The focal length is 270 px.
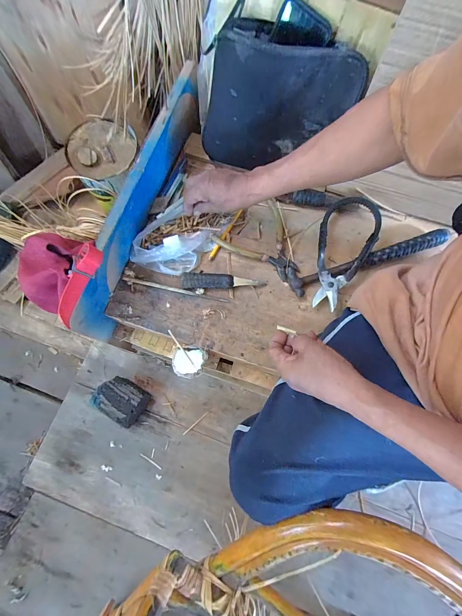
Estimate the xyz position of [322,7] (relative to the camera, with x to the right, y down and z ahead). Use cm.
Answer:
(12.8, -41.9, 38.1)

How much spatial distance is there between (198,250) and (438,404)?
1.297ft

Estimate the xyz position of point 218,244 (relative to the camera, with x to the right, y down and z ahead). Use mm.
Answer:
(-22, -114, 487)

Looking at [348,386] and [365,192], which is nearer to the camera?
[348,386]

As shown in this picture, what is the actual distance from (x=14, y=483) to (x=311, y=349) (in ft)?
2.62

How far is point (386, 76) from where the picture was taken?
39.1 centimetres

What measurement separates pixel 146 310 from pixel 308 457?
323 mm

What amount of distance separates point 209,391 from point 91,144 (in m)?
0.66

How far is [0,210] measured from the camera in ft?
2.61

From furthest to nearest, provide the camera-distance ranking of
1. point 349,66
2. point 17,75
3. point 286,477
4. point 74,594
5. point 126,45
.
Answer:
point 17,75, point 74,594, point 126,45, point 349,66, point 286,477

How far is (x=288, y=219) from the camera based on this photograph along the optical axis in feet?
1.72

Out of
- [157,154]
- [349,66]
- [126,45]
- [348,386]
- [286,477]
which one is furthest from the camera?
[126,45]

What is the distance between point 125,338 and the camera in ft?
1.70

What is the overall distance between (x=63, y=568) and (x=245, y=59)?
101.7 cm

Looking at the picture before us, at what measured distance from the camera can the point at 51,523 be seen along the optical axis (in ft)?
2.05

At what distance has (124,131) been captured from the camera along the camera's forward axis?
0.65 m

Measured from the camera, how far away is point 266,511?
33.5cm

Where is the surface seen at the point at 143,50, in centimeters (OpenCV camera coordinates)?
(-17.9, -52.3, 55.6)

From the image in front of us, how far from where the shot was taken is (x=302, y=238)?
1.692ft

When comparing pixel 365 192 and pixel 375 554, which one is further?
pixel 365 192

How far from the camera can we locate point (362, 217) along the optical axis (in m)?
0.53

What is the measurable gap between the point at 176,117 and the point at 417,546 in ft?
2.31

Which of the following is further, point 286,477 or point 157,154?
point 157,154
